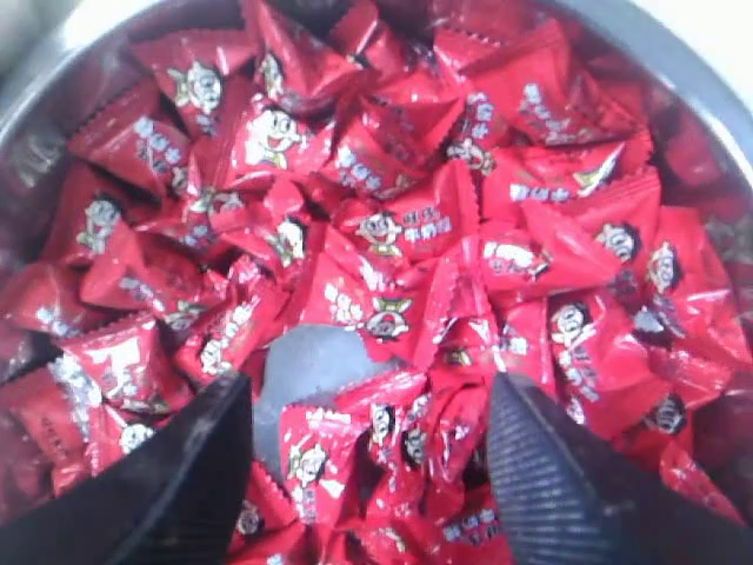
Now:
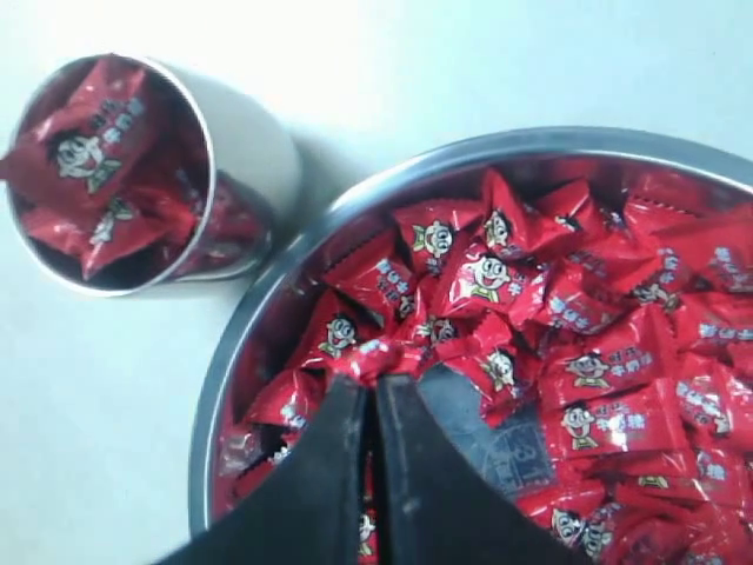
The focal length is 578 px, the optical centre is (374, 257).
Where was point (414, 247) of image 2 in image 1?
[178, 101]
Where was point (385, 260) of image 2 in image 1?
[144, 120]
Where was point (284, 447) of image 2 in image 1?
[60, 358]
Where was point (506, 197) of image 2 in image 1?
[270, 25]
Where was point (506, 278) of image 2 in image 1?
[295, 137]
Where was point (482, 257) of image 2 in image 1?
[266, 111]
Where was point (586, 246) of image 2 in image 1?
[381, 90]
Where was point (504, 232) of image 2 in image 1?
[278, 75]
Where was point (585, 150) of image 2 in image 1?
out of view
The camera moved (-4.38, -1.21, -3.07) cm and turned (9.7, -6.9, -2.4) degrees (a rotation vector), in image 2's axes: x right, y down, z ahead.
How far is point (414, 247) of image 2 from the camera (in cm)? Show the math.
Match in image 1: (178, 101)
Lens distortion: small
Without the rotation = (178, 101) rotated by (-9.7, 6.9, 2.4) degrees = (262, 200)
Shift in x = 262 − 414 = -152 px
Pixels from centre = 262 − 374 = -112 px
Depth = (focal length × move right − pixels from centre × move ahead) ÷ shift = (578 × (-4.38) − (-112) × (-3.07)) ÷ (-152) = (-2531.64 − 343.84) ÷ (-152) = -2875.48 ÷ (-152) = 18.9 cm
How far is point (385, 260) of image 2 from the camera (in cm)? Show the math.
Match in image 1: (144, 120)
Lens distortion: small
Without the rotation = (144, 120) rotated by (-9.7, 6.9, 2.4) degrees = (230, 216)
Shift in x = 230 − 385 = -155 px
Pixels from centre = 230 − 374 = -144 px
Depth = (focal length × move right − pixels from centre × move ahead) ÷ shift = (578 × (-4.38) − (-144) × (-3.07)) ÷ (-155) = (-2531.64 − 442.08) ÷ (-155) = -2973.72 ÷ (-155) = 19.2 cm
